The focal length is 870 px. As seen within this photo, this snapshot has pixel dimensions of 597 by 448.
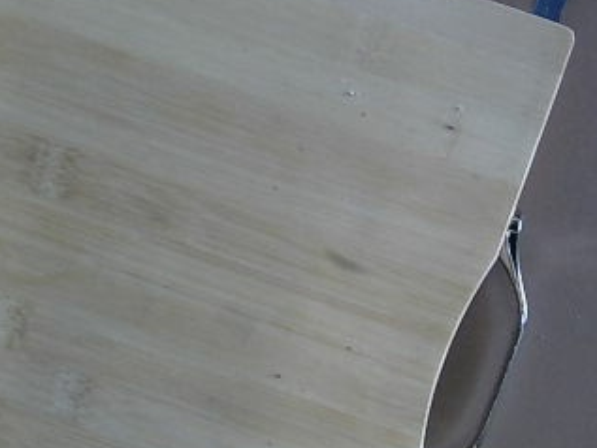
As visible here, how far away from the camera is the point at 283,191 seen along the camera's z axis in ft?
1.003

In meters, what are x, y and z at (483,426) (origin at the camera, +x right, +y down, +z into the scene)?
(0.068, 0.074, 0.312)

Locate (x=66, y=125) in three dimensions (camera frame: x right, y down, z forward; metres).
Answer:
(-0.080, -0.034, 0.314)

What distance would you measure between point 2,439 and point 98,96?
0.129 m

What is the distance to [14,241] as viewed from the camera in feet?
1.040

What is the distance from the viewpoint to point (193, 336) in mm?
311

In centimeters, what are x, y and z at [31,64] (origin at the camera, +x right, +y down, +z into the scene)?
(-9.3, -5.5, 31.5)

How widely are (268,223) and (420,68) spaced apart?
0.075 meters

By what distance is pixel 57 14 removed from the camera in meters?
0.314

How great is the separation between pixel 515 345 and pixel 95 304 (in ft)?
0.498

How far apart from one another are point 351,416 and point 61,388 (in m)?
0.105

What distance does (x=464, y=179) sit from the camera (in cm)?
29.9

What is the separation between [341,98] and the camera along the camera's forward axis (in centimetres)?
30.3

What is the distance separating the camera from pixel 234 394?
1.018 ft

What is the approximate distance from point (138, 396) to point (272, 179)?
0.300 ft

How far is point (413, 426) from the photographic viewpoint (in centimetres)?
30.5

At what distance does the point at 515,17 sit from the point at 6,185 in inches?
7.32

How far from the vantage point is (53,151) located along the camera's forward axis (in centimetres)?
31.4
